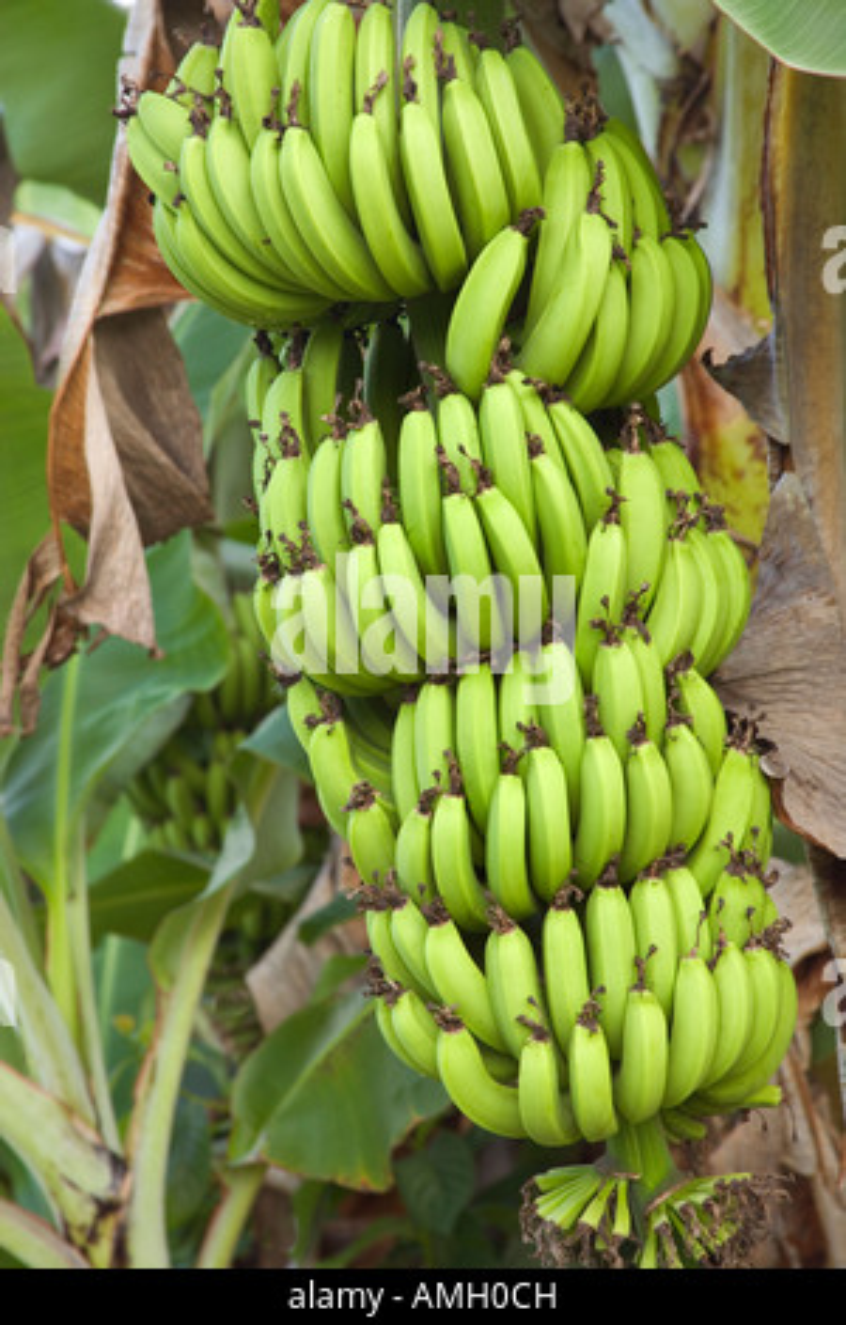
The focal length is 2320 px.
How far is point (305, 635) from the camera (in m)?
1.839
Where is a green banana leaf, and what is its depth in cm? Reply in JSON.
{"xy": [328, 1098], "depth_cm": 255.3}
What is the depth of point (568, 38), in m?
2.311
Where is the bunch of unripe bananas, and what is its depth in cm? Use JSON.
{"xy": [207, 748], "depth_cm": 309.2}
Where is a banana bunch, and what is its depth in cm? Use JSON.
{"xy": [480, 534], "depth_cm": 180.2}
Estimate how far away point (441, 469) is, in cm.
181.7
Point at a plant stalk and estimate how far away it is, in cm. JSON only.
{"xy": [167, 1086], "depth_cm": 262.6}
